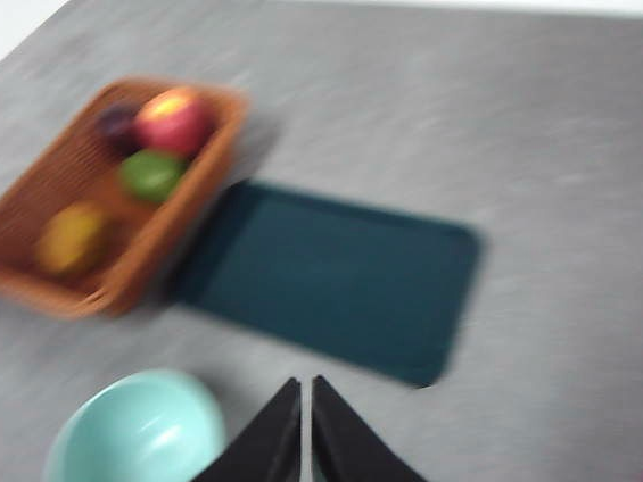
<question>Suppose the image is cut in two down the middle and only the left piece is saved. Is the part of the teal bowl @ (147, 432) in the saved piece?</question>
<answer>yes</answer>
<question>Does a rightward nudge carry the teal bowl @ (147, 432) toward the centre or away from the centre of the image?</question>
<answer>toward the centre</answer>
<question>Splitting the photo down the middle, which half would be safe to throw away if the fruit @ (151, 173) is needed, left or right?</question>
<answer>right</answer>
